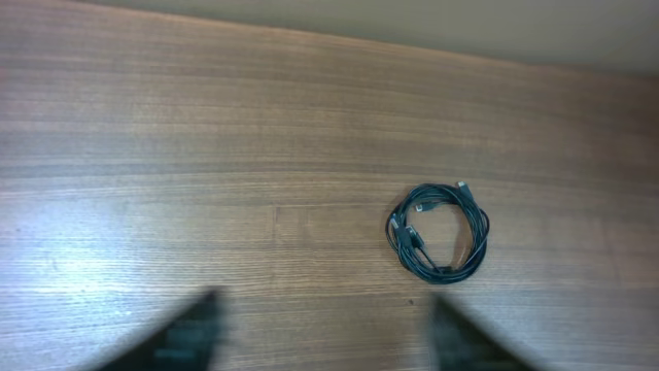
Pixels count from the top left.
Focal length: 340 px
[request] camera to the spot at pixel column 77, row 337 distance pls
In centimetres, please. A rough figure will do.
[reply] The camera is 31cm from the spot at pixel column 77, row 337.
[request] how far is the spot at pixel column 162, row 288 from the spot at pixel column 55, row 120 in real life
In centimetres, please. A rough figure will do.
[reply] Roughly 24cm.
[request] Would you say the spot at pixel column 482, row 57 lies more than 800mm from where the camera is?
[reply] no
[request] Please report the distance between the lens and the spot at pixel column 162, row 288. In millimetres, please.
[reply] Its depth is about 345mm.
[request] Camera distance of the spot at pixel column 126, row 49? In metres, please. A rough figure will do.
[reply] The depth is 0.44m.
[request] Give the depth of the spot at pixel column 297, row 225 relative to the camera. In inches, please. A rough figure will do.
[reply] Maybe 16in.
